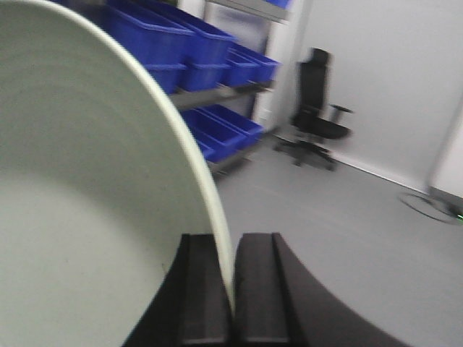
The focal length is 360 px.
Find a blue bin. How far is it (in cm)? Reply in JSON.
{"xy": [156, 40], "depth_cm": 136.1}
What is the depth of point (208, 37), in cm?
164.4
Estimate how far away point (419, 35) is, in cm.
277.0
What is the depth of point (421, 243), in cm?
226.4
